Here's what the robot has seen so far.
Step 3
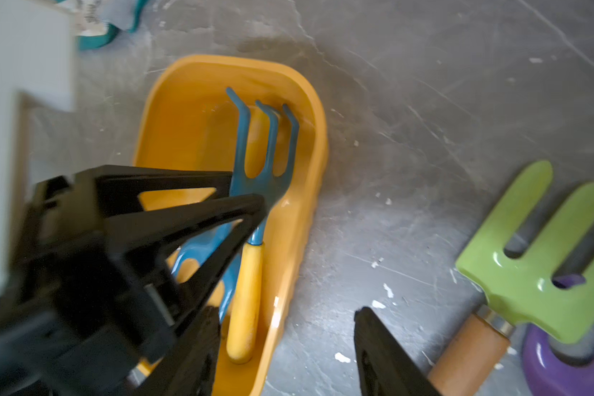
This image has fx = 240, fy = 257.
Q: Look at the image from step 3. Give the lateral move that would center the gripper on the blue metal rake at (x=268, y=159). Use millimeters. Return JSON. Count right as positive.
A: {"right_mm": -12}
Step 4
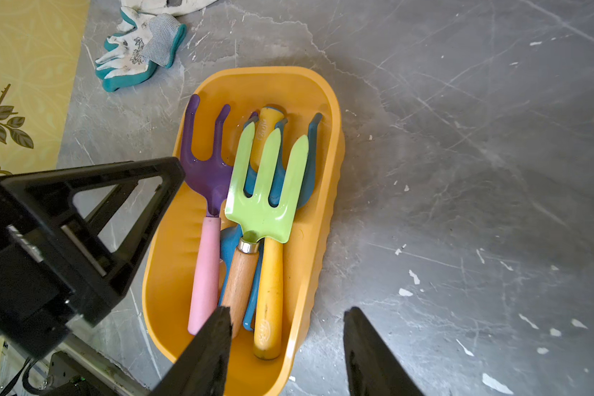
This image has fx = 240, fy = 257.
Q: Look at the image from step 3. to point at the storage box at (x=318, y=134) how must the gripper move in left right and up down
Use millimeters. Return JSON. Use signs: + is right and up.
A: {"right_mm": 22, "up_mm": 45}
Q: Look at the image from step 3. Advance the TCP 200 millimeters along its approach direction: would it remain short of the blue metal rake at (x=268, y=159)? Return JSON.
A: {"result": false}
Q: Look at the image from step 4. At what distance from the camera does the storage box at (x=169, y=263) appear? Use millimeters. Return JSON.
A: {"result_mm": 246}
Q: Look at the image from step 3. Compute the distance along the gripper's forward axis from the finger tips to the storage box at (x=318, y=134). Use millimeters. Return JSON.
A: {"result_mm": 89}
